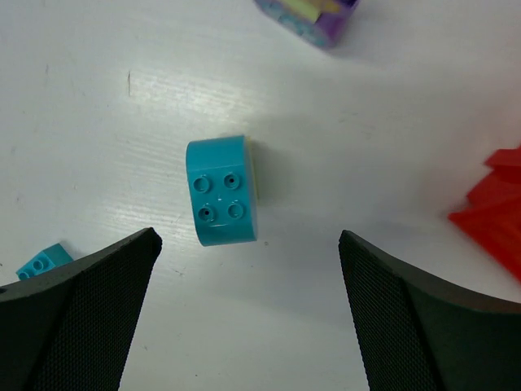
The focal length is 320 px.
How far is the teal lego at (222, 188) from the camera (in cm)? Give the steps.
Actual size: about 5.9 cm
Opposite edges: (216, 138), (229, 242)
Size in pixels = sqrt((229 - 216)^2 + (242 - 138)^2) = 105 px
Depth = focal length * actual size / size in pixels = 320 * 5.9 / 105 = 18.0 cm
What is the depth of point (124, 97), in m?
0.24
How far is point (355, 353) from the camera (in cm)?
26.3
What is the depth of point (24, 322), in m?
0.07
